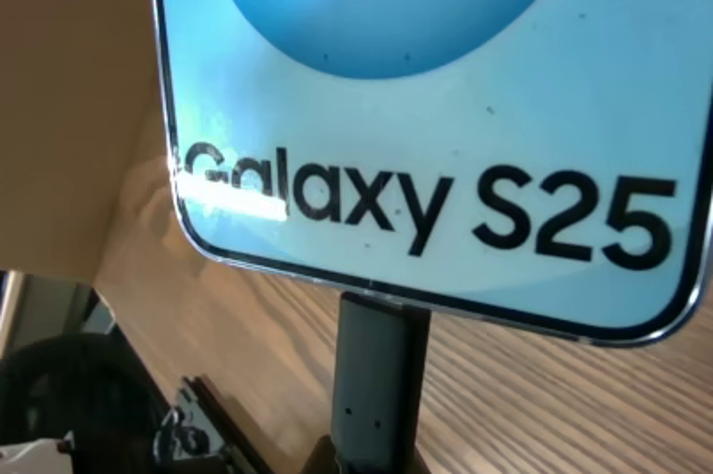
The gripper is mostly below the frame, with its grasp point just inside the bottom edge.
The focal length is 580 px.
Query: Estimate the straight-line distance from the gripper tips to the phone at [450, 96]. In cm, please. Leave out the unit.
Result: 6.2
